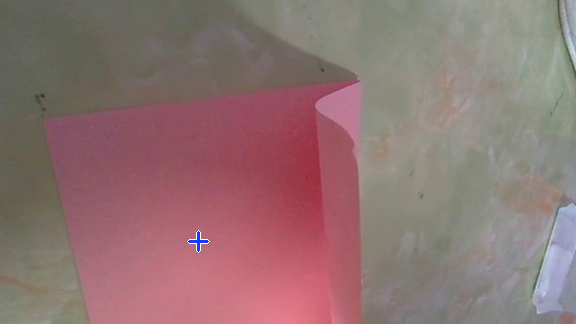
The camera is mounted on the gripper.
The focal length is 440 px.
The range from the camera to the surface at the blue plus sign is 12.2 cm.
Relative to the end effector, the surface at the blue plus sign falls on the left.
